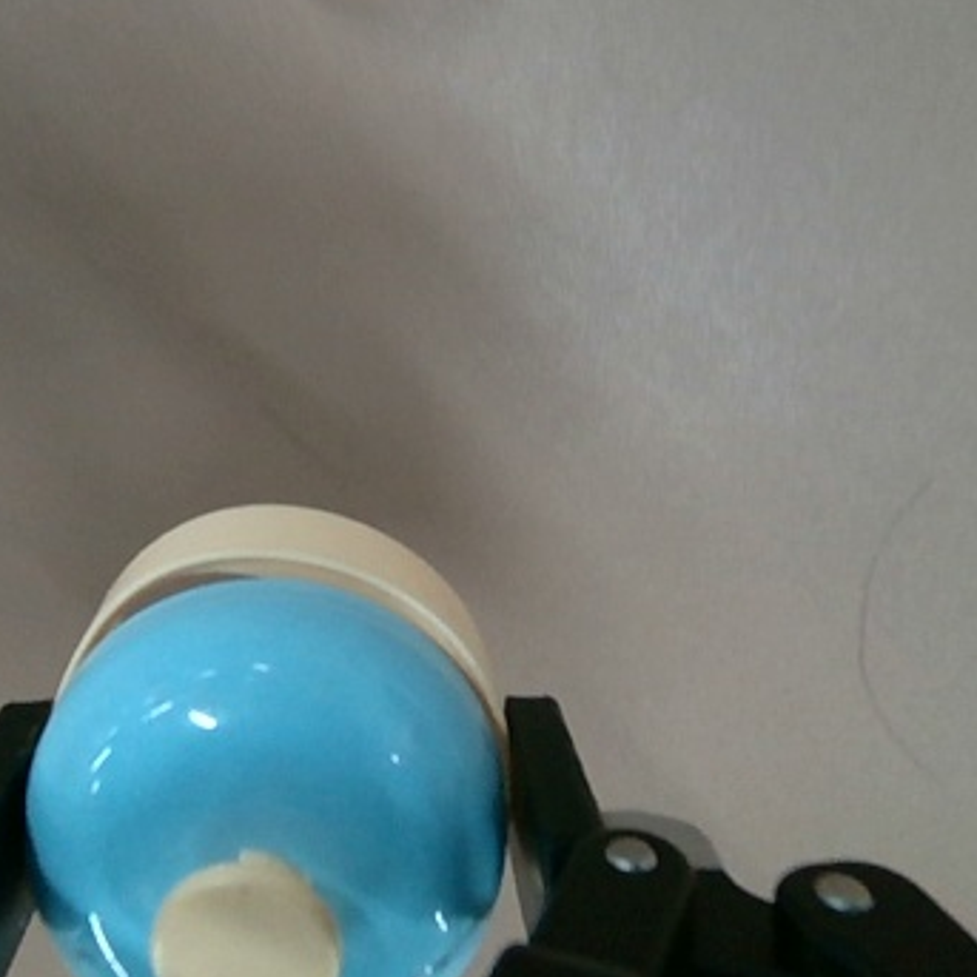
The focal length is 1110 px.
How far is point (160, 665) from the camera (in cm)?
12.1
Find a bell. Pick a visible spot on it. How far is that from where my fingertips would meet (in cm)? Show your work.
Where the fingertips would meet: at (279, 744), depth ~ 16.4 cm
Bell: at (260, 753), depth ~ 11.4 cm
Ahead = object depth - fingertip depth = 11.4 - 16.4 = -5.0 cm
Right of the fingertips ~ 0.1 cm
Down from the fingertips ~ -1.7 cm
Distance = sqrt(ahead**2 + right**2 + down**2) = sqrt((-5.0)**2 + 0.1**2 + (-1.7)**2) = 5.3 cm
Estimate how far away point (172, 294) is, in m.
0.218
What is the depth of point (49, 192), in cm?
21.6
